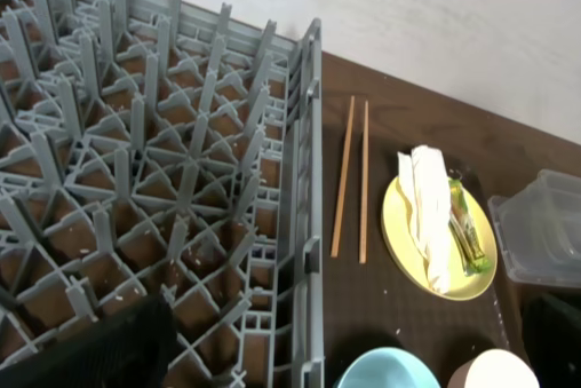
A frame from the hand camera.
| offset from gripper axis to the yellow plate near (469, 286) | right 163 mm, then down 261 mm |
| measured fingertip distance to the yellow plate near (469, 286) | 432 mm |
